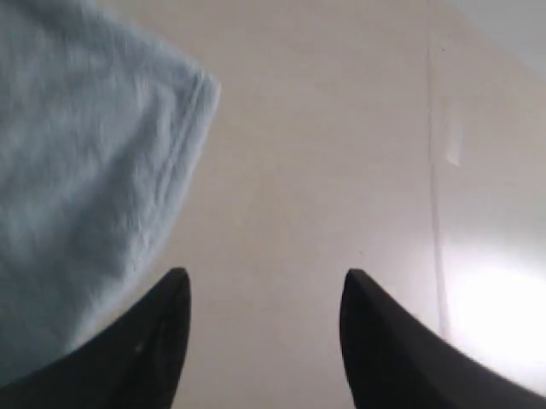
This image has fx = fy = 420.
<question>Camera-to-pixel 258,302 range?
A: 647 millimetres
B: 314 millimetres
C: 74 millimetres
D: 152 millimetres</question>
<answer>B</answer>
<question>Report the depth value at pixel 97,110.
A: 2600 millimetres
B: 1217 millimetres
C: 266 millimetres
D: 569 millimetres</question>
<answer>C</answer>
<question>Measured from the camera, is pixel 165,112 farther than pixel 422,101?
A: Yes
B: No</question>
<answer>B</answer>
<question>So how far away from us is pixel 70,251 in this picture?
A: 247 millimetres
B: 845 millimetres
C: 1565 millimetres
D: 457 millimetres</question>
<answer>A</answer>
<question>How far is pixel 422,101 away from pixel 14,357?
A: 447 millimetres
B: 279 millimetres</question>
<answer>A</answer>
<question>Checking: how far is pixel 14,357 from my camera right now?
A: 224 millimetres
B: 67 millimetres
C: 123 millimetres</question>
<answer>A</answer>
